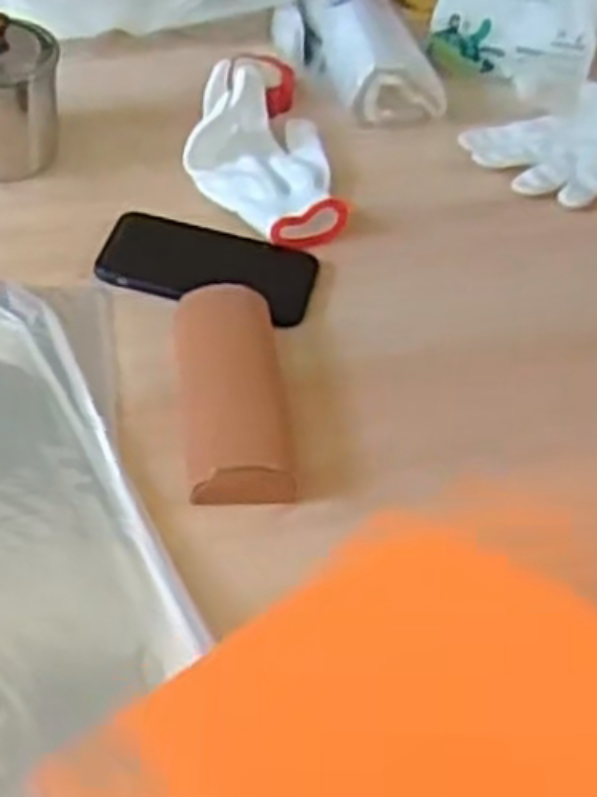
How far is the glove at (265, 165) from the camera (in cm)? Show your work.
Opposite edges: (221, 59), (297, 247)
Physical size ≈ 17.2 cm
Size in pixels = √((297 - 221)² + (247 - 59)²) = 203 px
Focal length ≈ 1090 px
Depth = focal length × physical size / size in pixels = 1090 × 17.2 / 203 = 92.4 cm
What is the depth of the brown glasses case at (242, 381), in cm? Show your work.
Opposite edges: (220, 284), (245, 504)
Physical size ≈ 14.3 cm
Size in pixels = √((245 - 220)² + (504 - 284)²) = 221 px
Depth = focal length × physical size / size in pixels = 1090 × 14.3 / 221 = 70.5 cm
